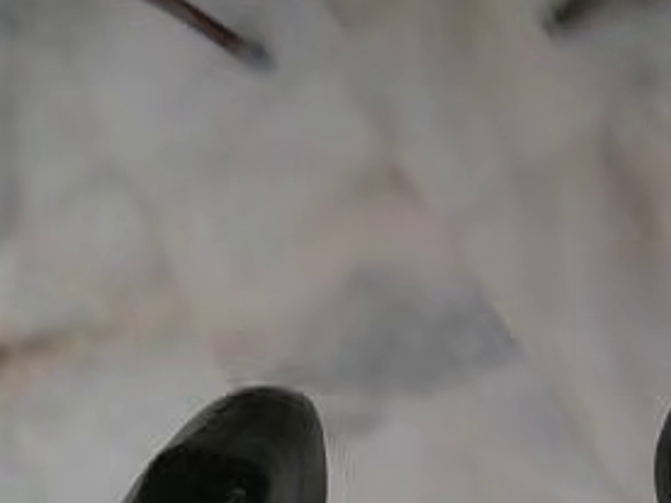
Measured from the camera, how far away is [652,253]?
2.611ft

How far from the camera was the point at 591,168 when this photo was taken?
0.847 metres

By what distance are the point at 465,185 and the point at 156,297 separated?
332mm

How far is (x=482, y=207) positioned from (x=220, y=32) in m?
0.361

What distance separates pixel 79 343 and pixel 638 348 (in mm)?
568

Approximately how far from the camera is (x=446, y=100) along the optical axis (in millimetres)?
943

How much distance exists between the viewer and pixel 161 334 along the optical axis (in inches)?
38.75

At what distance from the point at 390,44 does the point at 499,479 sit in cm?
46.0

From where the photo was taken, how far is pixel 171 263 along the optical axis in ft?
3.345

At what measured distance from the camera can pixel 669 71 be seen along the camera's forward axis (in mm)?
856

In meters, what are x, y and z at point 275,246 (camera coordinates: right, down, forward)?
(-0.055, -0.002, 0.963)

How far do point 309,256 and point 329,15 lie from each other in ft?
0.921

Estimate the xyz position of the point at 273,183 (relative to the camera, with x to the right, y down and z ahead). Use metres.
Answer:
(-0.059, -0.064, 1.000)

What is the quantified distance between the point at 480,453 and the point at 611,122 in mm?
310

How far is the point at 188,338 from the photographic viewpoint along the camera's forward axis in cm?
96.4

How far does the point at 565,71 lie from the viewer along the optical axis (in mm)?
898

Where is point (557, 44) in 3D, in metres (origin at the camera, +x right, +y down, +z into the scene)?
(0.204, -0.187, 0.913)

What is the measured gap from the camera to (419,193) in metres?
0.911
